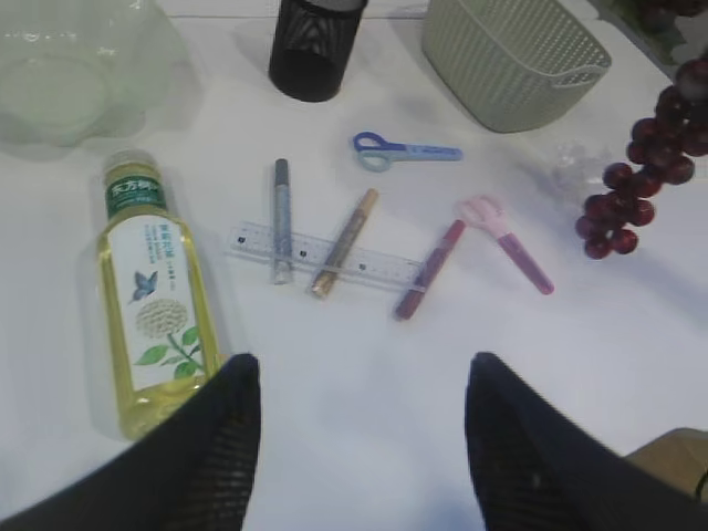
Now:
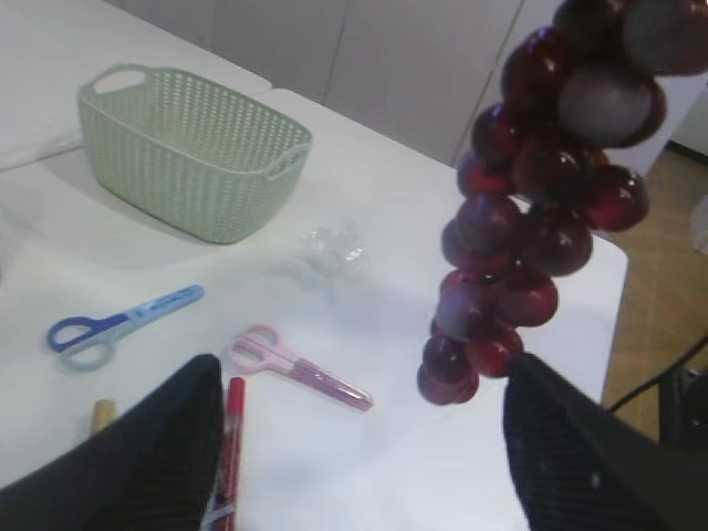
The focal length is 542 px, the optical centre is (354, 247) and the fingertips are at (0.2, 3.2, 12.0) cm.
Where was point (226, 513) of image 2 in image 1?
[419, 290]
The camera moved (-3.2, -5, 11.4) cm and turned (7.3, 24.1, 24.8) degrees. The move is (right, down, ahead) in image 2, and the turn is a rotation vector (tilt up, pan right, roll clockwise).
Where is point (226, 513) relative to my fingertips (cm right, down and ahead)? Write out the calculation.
Match in image 1: (419, 290)
Lens distortion: small
With the camera's turn undone = (419, 290) rotated by (-7.3, -24.1, -24.8) degrees = (221, 380)
Parallax in y = 380 - 513 = -133 px
Pixels from centre = 380 - 247 = 133 px
Depth = (focal length × move down - pixels from centre × move ahead) / parallax = (542 × (-5) - 133 × 11.4) / (-133) = (-2710 - 1516.2) / (-133) = -4226.2 / (-133) = 31.8 cm
Right of the camera ≈ -7.4 cm
Down from the camera ≈ 15.5 cm
Offset = (right, down, depth) - fingertips = (-7.4, 15.5, 31.8) - (0.2, 3.2, 12.0) = (-7.6, 12.3, 19.8) cm
Is that point where the fingertips would close? no
